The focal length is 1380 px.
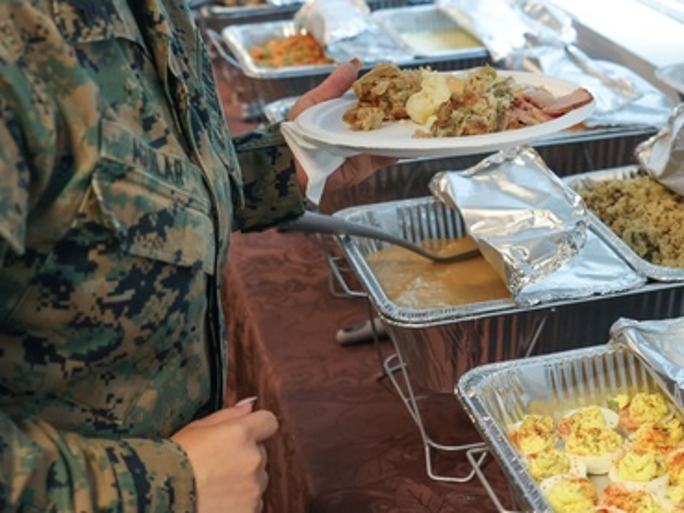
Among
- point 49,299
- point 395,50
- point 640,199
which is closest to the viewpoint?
point 49,299

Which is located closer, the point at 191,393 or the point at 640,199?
the point at 191,393

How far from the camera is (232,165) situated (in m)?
0.96

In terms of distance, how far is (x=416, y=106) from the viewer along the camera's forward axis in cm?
150

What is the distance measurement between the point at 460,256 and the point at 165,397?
0.51 meters

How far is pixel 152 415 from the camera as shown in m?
0.85

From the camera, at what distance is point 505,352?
114 centimetres

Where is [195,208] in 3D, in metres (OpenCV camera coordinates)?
(-0.08, -0.03, 0.80)

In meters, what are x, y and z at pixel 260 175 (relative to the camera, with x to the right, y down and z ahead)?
(-0.07, -0.07, 1.15)

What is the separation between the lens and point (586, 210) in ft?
4.13

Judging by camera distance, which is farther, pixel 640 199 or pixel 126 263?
pixel 640 199

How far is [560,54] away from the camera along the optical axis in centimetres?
182

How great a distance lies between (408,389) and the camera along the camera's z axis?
1.25m

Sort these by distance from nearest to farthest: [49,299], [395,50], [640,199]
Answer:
1. [49,299]
2. [640,199]
3. [395,50]

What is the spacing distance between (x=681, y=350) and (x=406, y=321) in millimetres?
226

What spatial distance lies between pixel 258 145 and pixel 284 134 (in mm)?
72

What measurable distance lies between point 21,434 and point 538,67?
3.88 feet

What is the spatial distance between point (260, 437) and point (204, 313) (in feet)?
0.29

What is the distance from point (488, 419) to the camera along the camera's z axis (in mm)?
967

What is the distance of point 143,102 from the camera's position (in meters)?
0.79

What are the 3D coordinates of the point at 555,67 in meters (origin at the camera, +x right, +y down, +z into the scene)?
(0.28, -0.25, 1.79)

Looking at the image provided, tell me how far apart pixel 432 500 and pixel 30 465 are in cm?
44

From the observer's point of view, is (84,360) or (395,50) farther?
(395,50)
